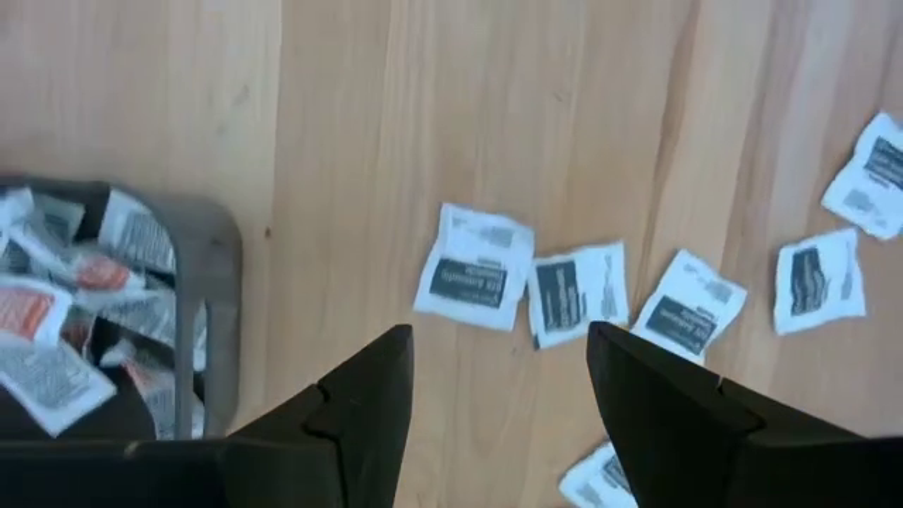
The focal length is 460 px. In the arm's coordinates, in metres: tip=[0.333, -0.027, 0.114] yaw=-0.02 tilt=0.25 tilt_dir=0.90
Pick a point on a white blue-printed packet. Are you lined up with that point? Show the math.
White blue-printed packet: at (579, 280)
Spot straight below the gripper: (440, 263)
Error right in the image ≈ 0.070 m
Error up in the image ≈ -0.011 m
Image right, in the arm's axes = (cos(yaw), sin(yaw)) = (cos(-0.02), sin(-0.02)) = (1.000, -0.020)
Image up, in the arm's axes = (-sin(yaw), cos(yaw)) = (0.020, 1.000)
Move = error right × image right + error up × image up = 0.070 × (1.000, -0.020) + (-0.011) × (0.020, 1.000) = (0.070, -0.012) m
Goal = tip + move = (0.333, -0.027) + (0.070, -0.012) = (0.403, -0.039) m
Length of the move = √(0.070² + (-0.012)²) = 0.071 m
Lined up (within 0.02 m)? 0.071 ≥ 0.02, so no
